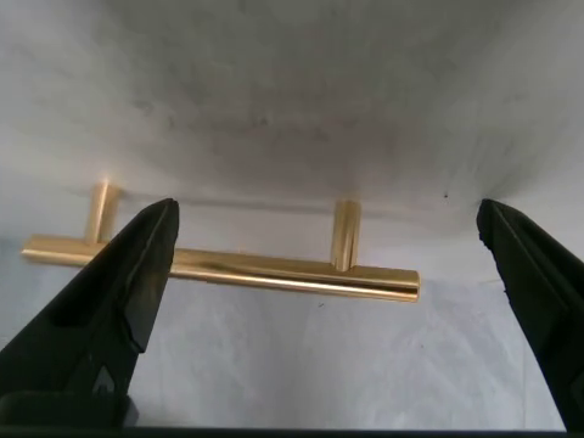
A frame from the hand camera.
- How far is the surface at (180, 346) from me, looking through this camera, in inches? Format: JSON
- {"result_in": 21.9}
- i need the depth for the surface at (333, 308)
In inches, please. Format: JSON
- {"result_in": 21.4}
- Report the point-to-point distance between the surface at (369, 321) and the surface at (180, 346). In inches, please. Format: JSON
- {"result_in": 10.3}
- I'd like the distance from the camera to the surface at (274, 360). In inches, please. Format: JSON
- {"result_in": 21.1}
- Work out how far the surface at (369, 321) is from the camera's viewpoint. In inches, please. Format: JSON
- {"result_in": 21.0}
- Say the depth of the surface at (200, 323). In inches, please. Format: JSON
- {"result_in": 22.0}
